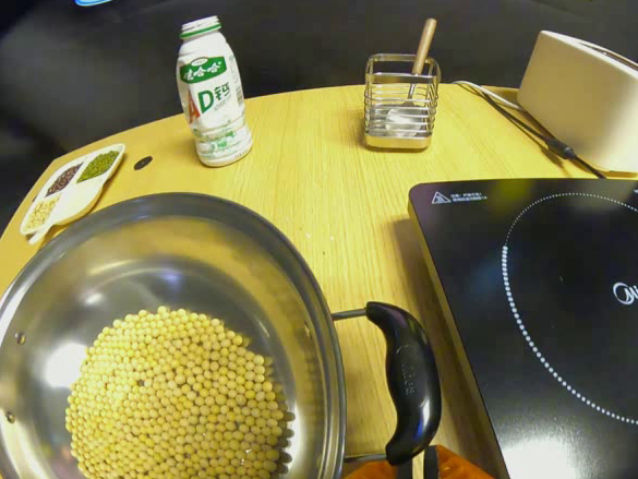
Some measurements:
(1) The black induction cooktop seen at column 603, row 330 or the white toaster seen at column 601, row 99, which one's closer?
Solution: black induction cooktop
(2) I'm trying to figure out how much farther back the milk bottle seen at column 209, row 95 is than the steel pot seen at column 155, row 382. Any idea in inches?
Solution: 4.7
(3) Find the distance between the wooden table seen at column 330, row 187 and the camera. Report lengths in inches.
Solution: 13.2
(4) Which is the more faraway one, the spoon seen at column 425, row 47 or point column 521, row 477?
Solution: spoon seen at column 425, row 47
(5) Is point column 361, row 162 more remote from the camera than point column 575, row 183?
Solution: Yes
(6) Estimate depth: point column 154, row 332. Report lengths in inches.
Solution: 8.9
(7) Estimate the distance between the camera and point column 372, row 175. Report lengths in inches.
Solution: 13.4
